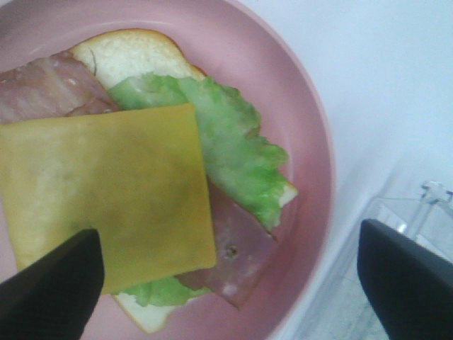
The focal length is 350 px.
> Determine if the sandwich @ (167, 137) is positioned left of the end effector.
Yes.
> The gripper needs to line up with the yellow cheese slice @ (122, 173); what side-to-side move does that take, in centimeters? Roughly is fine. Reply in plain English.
The side offset from the fingertips to the yellow cheese slice @ (122, 173) works out to 4 cm to the left.
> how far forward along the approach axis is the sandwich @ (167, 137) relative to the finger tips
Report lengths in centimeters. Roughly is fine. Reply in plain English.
The approach-axis offset between the TCP and the sandwich @ (167, 137) is 5 cm.
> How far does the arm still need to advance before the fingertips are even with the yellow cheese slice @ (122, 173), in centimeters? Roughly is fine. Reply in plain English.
Ignoring sideways offset, the yellow cheese slice @ (122, 173) is ahead of the fingertips along the gripper's pointing direction by 4 cm.
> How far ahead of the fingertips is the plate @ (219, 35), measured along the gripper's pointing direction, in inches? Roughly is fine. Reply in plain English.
The along-axis distance from the fingertips to the plate @ (219, 35) works out to 4 in.
